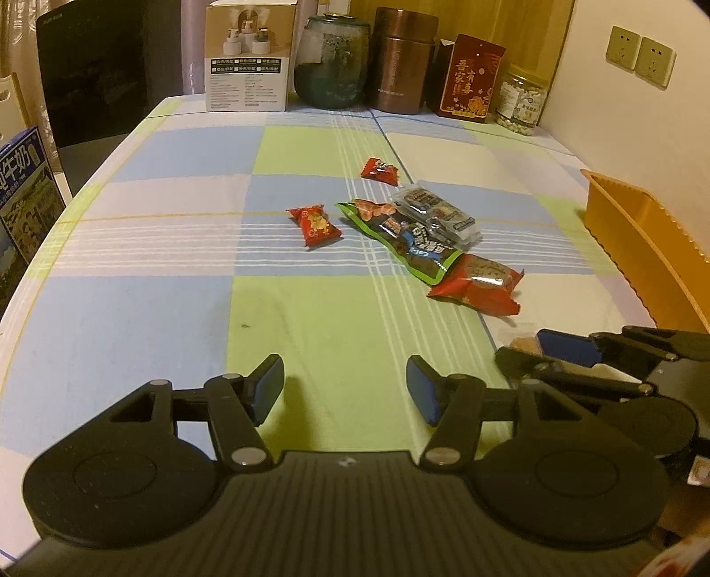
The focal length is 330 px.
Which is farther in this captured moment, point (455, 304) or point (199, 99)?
point (199, 99)

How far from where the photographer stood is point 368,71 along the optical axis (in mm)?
492

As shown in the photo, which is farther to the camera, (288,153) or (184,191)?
(288,153)

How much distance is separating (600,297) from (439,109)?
0.44 meters

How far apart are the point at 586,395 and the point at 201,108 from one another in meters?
0.60

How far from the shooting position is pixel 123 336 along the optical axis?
0.582 feet

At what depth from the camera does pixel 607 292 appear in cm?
26.3

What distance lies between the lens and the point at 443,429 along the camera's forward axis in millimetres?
71

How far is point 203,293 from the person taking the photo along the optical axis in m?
0.21

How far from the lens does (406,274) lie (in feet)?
0.82

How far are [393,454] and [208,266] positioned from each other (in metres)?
0.21

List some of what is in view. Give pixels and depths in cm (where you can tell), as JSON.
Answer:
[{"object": "red box", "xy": [471, 76], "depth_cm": 48.7}, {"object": "orange basket", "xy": [644, 240]}, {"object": "glass jar", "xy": [331, 62]}, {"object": "long green-edged bag", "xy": [400, 238], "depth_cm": 25.6}, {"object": "large red pack", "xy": [479, 284], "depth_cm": 21.9}, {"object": "brown canister", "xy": [402, 62], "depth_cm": 46.2}]

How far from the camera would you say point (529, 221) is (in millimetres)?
332

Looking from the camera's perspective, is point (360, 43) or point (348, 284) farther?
point (360, 43)

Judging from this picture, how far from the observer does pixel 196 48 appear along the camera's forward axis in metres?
1.04

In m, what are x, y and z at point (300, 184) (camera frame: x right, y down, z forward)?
(-0.045, -0.096, 0.322)

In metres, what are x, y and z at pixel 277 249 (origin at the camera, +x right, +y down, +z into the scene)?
(-0.052, -0.024, 0.251)

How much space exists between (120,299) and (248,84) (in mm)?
390
